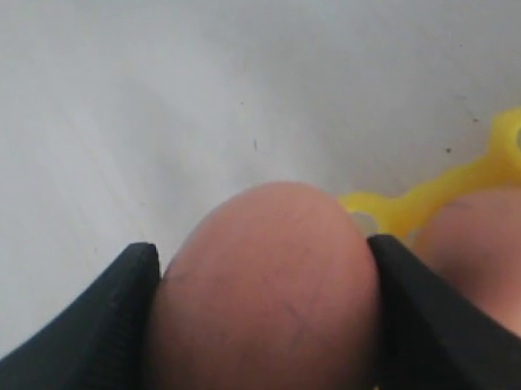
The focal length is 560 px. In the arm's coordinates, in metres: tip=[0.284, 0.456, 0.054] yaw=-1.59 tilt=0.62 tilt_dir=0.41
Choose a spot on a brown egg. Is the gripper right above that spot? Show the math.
Brown egg: at (266, 319)
Spot straight below the gripper: (260, 281)
Error right in the picture ≈ 0.008 m
Error up in the picture ≈ -0.003 m
Picture right, in the arm's axes = (cos(yaw), sin(yaw)) = (cos(-1.59), sin(-1.59)) = (-0.019, -1.000)
Picture up, in the arm's axes = (-sin(yaw), cos(yaw)) = (1.000, -0.019)
Move = error right · picture right + error up · picture up = 0.008 · (-0.019, -1.000) + (-0.003) · (1.000, -0.019) = (-0.003, -0.008) m
Target = tip + move = (0.284, 0.456) + (-0.003, -0.008) = (0.281, 0.448) m
Distance to move = √((-0.003)² + (-0.008)²) = 0.009 m
Lined up (within 0.02 m)? 0.009 < 0.02, so yes
